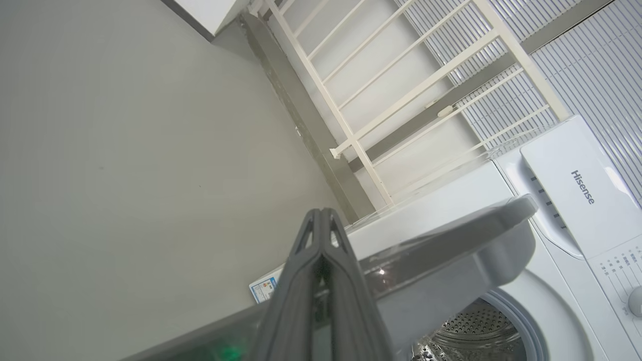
Operator: For my depth test, please say which of pixel (x=443, y=94) and pixel (x=577, y=332) is the farther object.
Robot: It would be pixel (x=443, y=94).
Operator: For my depth test, please say which of pixel (x=403, y=184) and pixel (x=523, y=341) is the farther object.
Robot: It would be pixel (x=403, y=184).
Operator: For my depth test, please say which of pixel (x=532, y=277) and pixel (x=398, y=92) is the farther object.
Robot: It would be pixel (x=398, y=92).
Operator: Distance of pixel (x=423, y=150) from the lens?
Robot: Around 1.11m.
Operator: How much distance lies between pixel (x=443, y=94) and pixel (x=532, y=277), point to point?
Robot: Roughly 0.83m in a straight line.
